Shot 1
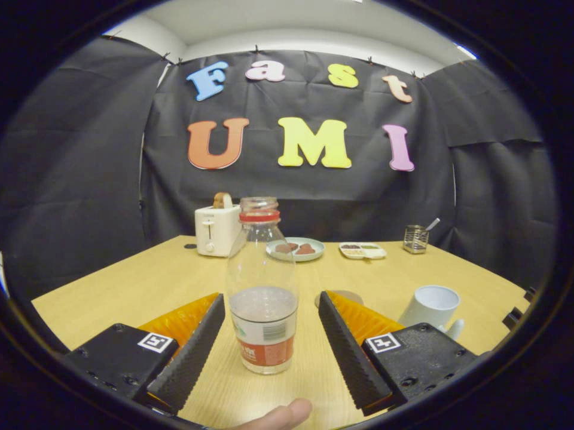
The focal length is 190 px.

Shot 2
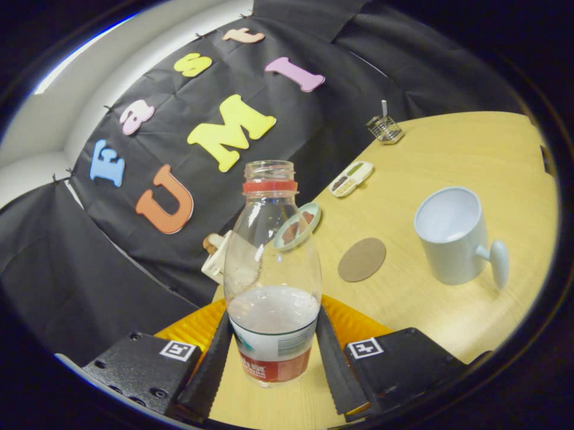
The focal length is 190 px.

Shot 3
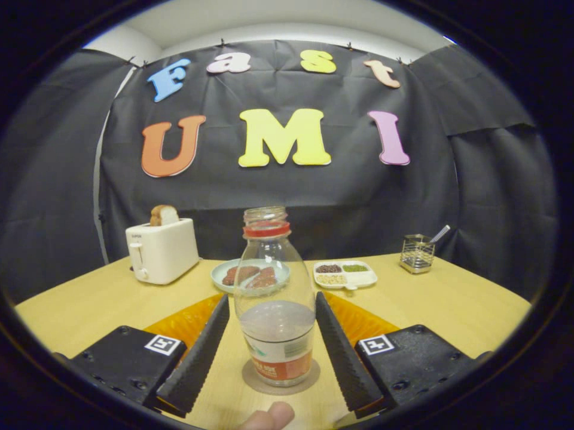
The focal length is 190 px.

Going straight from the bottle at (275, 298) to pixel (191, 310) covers 6.0 cm.
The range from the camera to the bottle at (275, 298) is 11.1 cm.
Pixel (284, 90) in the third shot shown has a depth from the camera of 69.6 cm.
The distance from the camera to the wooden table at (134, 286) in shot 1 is 28.4 cm.
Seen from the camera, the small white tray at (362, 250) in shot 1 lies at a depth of 64.7 cm.
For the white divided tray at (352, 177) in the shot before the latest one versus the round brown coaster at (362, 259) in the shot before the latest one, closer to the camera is the round brown coaster.
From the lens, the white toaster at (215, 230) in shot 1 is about 55.7 cm away.
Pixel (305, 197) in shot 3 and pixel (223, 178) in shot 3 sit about 32.1 cm from each other.
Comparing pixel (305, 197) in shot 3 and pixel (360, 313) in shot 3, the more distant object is pixel (305, 197) in shot 3.
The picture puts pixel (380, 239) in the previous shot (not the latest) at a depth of 31.4 cm.
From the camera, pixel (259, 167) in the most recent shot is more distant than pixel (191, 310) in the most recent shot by 59.6 cm.
